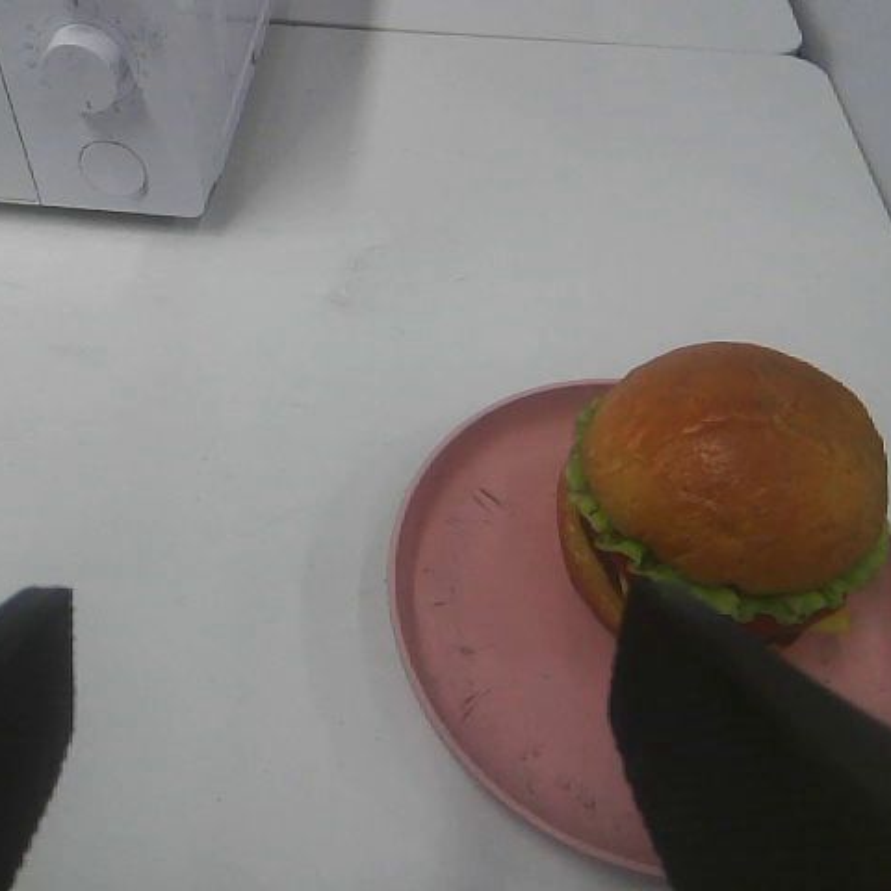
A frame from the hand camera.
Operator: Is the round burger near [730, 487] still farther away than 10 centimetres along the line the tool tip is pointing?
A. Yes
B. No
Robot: A.
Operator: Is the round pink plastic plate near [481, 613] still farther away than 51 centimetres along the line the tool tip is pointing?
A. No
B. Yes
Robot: A.
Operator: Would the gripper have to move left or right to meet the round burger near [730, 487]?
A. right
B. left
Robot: A.
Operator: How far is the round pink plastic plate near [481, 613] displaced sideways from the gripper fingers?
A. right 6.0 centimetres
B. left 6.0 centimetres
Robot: A.
